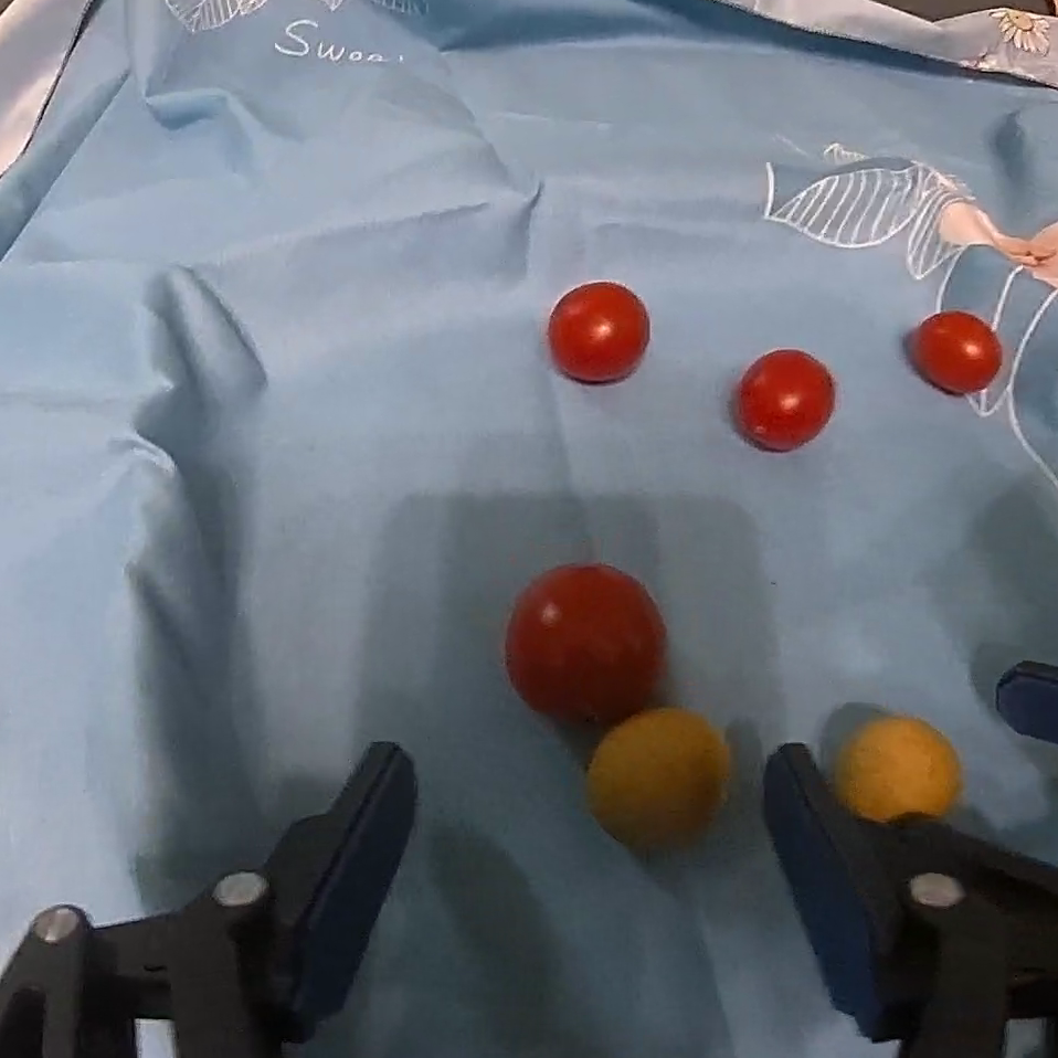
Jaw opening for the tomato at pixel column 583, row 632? Around 1.2 inches.
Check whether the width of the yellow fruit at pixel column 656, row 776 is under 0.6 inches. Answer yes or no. No.
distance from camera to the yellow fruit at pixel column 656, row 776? Around 4.3 inches.
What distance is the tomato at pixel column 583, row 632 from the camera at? Around 4.7 inches.
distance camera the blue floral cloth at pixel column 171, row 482 Around 4.7 inches.
